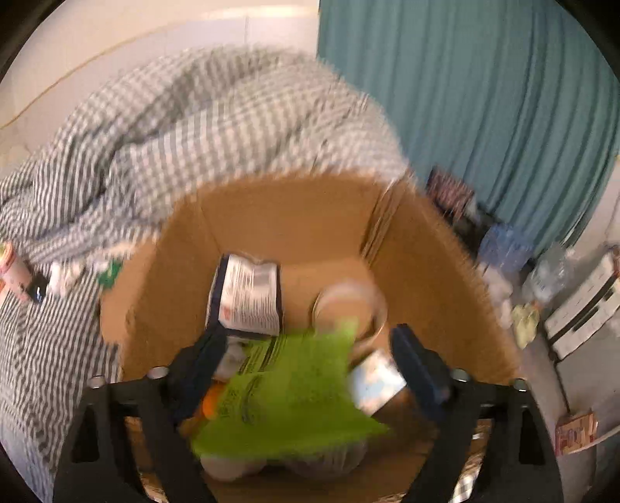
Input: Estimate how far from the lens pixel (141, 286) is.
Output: Its depth is about 0.151 m.
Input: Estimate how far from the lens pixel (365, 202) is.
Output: Its depth is about 0.282 m.
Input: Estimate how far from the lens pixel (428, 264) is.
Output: Its depth is about 0.204 m.
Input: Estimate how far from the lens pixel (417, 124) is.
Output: Its depth is about 1.241 m.
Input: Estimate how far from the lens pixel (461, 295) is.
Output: Its depth is about 0.158 m.
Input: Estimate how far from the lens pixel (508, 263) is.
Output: Its depth is about 1.125 m.
